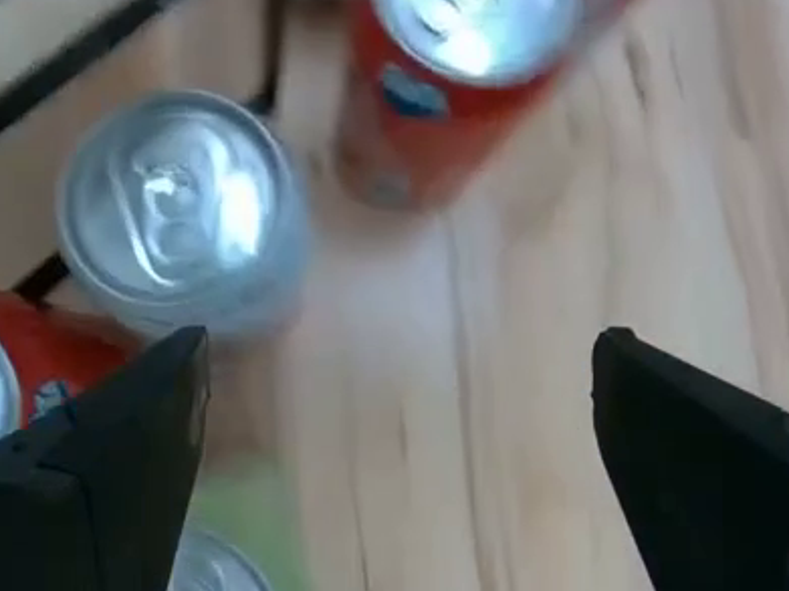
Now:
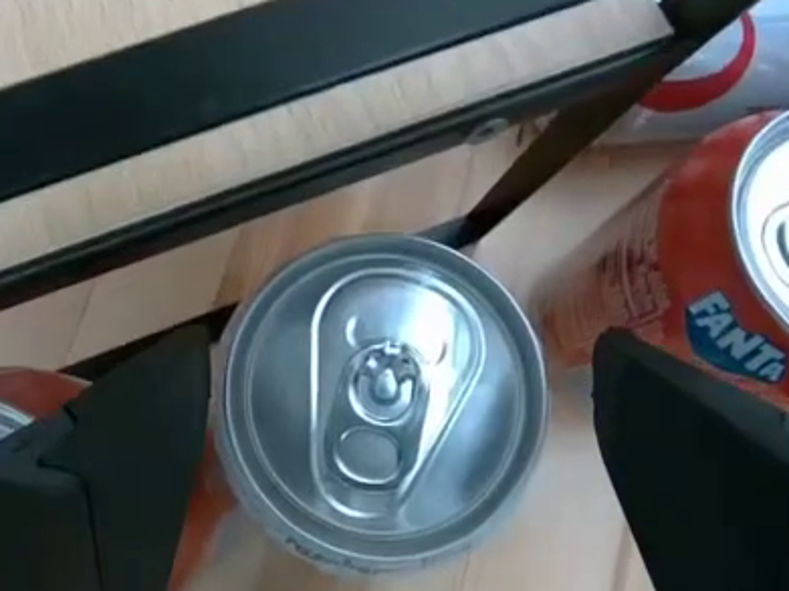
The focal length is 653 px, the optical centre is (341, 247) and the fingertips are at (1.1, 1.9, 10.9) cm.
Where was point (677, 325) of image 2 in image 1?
[380, 95]
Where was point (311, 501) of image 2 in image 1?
[154, 286]
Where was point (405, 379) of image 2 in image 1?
[184, 184]
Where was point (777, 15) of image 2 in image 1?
out of view
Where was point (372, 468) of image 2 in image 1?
[187, 252]
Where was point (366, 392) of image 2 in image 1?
[162, 204]
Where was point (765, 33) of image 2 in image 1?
out of view
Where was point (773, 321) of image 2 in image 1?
[426, 69]
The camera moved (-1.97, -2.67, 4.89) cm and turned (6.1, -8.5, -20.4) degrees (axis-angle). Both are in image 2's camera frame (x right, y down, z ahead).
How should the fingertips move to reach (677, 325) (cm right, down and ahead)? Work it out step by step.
Match in image 1: (380, 95)
Lens distortion: small
Without the rotation = (380, 95) rotated by (-6.1, 8.5, 20.4) degrees = (515, 203)
Disparity in x = 515 - 677 = -162 px
Pixels from centre = 515 - 341 = 174 px
Depth = (focal length × move right - pixels from centre × move ahead) / disparity = (653 × (-1.97) - 174 × 4.89) / (-162) = (-1286.41 - 850.86) / (-162) = -2137.27 / (-162) = 13.2 cm
Right of the camera = (x - centre x) × depth / focal length = (677 - 341) × 13.2 / 653 = 6.8 cm
Down from the camera = (y - centre y) × depth / focal length = (325 - 247) × 13.2 / 653 = 1.6 cm
Offset = (right, down, depth) - fingertips = (6.8, 1.6, 13.2) - (1.1, 1.9, 10.9) = (5.7, -0.3, 2.3) cm
If I closed now, would that point be between the fingertips? no
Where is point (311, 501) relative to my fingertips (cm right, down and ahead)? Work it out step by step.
Match in image 1: (154, 286)
Lens distortion: small
Without the rotation = (154, 286) rotated by (-6.1, 8.5, 20.4) degrees = (239, 303)
Disparity in y = 303 - 501 = -198 px
Pixels from centre = 303 - 247 = 56 px
Depth = (focal length × move down - pixels from centre × move ahead) / disparity = (653 × (-2.67) - 56 × 4.89) / (-198) = (-1743.51 - 273.84) / (-198) = -2017.35 / (-198) = 10.2 cm
Right of the camera = (x - centre x) × depth / focal length = (311 - 341) × 10.2 / 653 = -0.5 cm
Down from the camera = (y - centre y) × depth / focal length = (501 - 247) × 10.2 / 653 = 4.0 cm
Offset = (right, down, depth) - fingertips = (-0.5, 4.0, 10.2) - (1.1, 1.9, 10.9) = (-1.6, 2.1, -0.7) cm
If I closed now, would that point be between the fingertips? maybe
